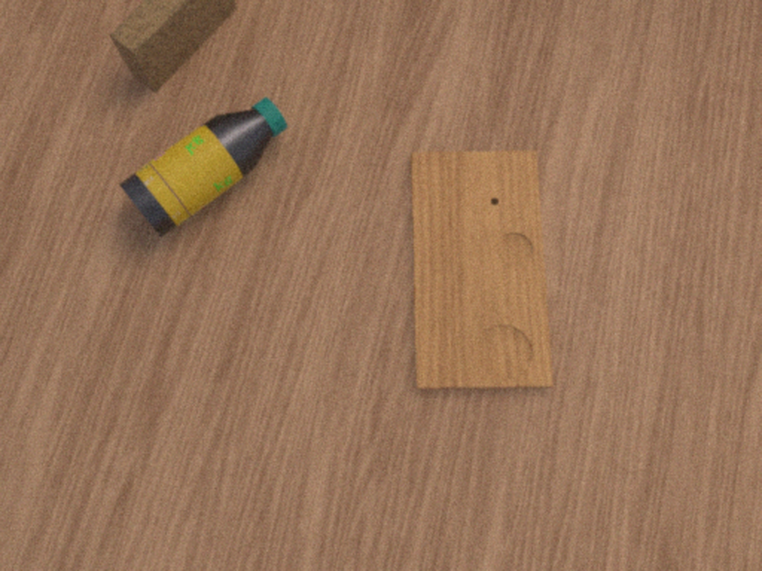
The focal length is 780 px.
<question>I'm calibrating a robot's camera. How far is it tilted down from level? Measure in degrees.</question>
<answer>74</answer>
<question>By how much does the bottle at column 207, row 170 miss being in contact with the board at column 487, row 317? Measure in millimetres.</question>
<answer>102</answer>
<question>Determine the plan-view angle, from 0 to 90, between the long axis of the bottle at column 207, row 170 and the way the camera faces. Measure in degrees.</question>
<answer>51</answer>
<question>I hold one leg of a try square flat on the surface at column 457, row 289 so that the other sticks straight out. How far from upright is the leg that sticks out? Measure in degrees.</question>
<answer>0</answer>
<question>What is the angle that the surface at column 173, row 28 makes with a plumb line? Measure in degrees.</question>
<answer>0</answer>
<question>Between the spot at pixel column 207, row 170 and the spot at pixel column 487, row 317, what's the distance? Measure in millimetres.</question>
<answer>241</answer>
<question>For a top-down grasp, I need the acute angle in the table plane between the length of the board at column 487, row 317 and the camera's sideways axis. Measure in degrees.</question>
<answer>89</answer>
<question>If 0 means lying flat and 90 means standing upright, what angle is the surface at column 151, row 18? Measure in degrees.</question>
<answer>0</answer>
